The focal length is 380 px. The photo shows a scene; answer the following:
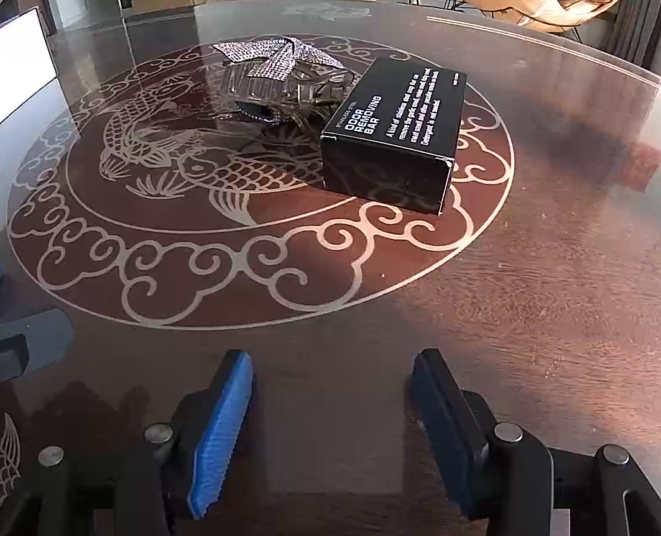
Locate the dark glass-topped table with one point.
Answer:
(571,300)

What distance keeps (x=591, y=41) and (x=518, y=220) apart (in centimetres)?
286.3

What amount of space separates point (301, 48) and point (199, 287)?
143 millimetres

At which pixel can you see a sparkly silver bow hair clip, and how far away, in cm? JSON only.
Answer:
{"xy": [278, 77], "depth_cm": 17.2}

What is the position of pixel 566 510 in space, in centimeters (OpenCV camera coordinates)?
(7.9, 8.2, 9.1)

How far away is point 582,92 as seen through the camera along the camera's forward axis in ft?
0.920

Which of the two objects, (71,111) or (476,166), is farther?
(71,111)

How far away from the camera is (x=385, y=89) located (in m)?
0.183

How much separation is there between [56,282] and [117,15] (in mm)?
4072

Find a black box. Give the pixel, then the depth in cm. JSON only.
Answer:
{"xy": [394, 132], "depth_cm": 15.7}

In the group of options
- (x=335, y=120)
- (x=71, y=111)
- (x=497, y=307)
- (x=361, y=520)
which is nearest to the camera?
(x=361, y=520)

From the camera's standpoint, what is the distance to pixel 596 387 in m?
0.117

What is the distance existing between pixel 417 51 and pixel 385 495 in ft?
1.144

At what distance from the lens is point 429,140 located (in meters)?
0.153

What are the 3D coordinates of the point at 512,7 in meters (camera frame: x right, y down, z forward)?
(0.794, -1.131, 1.238)

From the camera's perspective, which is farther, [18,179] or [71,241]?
[18,179]

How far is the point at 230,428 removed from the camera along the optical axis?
0.092 metres

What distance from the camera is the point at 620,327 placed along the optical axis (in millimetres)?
132

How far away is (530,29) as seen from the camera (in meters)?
0.403

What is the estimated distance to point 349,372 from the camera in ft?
0.418
